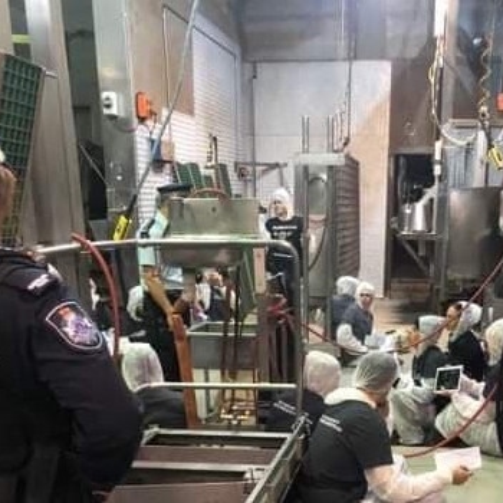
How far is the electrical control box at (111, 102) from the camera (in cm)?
446.1
